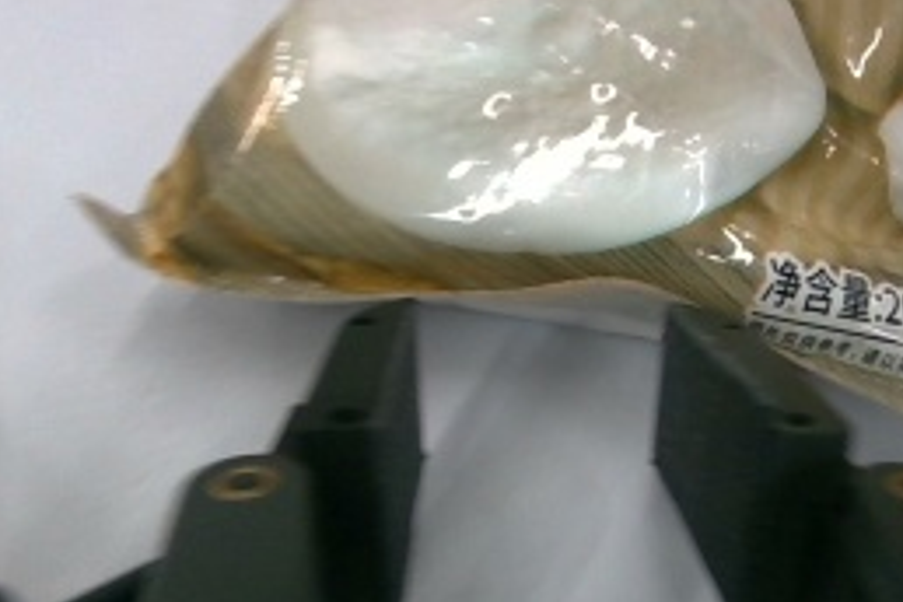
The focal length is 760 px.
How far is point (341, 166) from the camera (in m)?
0.112
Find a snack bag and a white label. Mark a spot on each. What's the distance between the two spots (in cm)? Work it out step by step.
Snack bag: at (589, 159), depth ≈ 10.9 cm
White label: at (869, 320), depth ≈ 10.5 cm
Offset across the image ≈ 4.5 cm
Depth offset = 10.9 - 10.5 = 0.4 cm
Distance = √(offset across the image² + depth offset²) = √(4.5² + 0.4²) = 4.5 cm
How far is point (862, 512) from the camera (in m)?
0.070
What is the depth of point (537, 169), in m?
0.109
